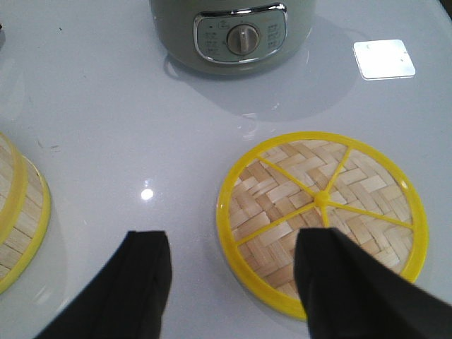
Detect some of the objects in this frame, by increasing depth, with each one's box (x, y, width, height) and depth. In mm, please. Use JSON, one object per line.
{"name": "round woven bamboo trivet", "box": [0, 133, 50, 160], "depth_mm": 374}
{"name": "round woven bamboo trivet", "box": [217, 132, 211, 187], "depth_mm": 383}
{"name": "gray slow cooker", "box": [150, 0, 165, 75], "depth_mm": 441}

